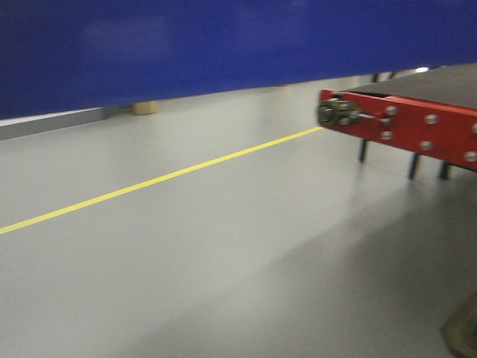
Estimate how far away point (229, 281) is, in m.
1.401
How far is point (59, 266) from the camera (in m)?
1.510
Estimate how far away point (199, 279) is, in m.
1.429
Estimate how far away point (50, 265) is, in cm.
153.1
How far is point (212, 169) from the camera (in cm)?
234.6
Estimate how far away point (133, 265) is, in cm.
149.8
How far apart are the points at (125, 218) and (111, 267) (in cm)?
37.1
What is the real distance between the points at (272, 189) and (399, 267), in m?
0.827
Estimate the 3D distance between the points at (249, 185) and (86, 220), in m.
0.899
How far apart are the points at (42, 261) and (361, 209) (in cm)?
150.6
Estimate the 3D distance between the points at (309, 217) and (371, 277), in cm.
47.3
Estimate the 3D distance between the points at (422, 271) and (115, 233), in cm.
132.5
